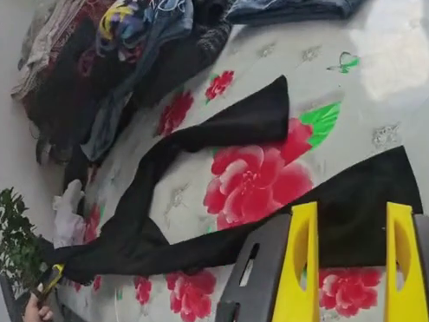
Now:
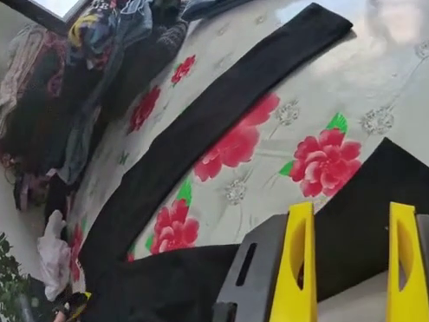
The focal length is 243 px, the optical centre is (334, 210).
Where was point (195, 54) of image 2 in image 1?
[234, 70]
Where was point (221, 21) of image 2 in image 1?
[267, 36]
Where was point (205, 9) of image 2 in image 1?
[252, 16]
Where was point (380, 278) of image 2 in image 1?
out of view
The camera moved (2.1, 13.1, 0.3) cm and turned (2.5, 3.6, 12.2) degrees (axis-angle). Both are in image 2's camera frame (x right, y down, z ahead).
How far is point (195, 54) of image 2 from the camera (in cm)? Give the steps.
In image 1: (234, 70)
Lens distortion: too large to triangulate
Depth by eye ≈ 43.0 cm
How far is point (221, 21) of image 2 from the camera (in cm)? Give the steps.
In image 1: (267, 36)
Lens distortion: too large to triangulate
Depth by eye ≈ 43.2 cm
